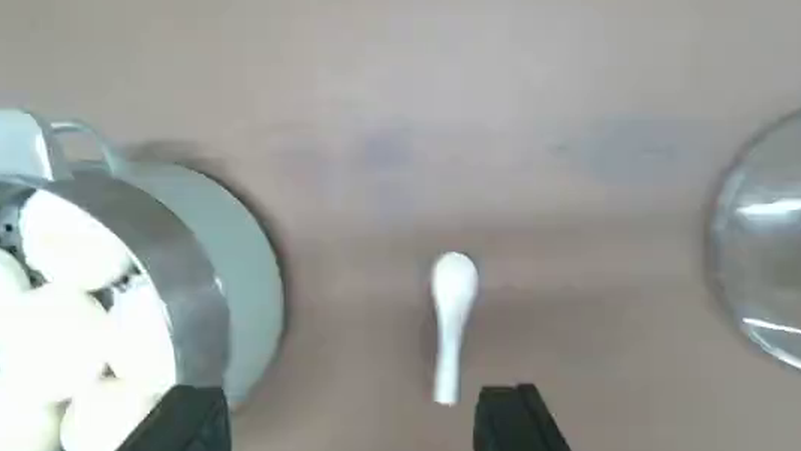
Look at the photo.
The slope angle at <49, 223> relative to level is 14 degrees.
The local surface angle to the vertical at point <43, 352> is 82 degrees.
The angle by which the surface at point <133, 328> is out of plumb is 65 degrees.
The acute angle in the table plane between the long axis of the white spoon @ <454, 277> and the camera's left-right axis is 89 degrees.
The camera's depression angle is 80 degrees.
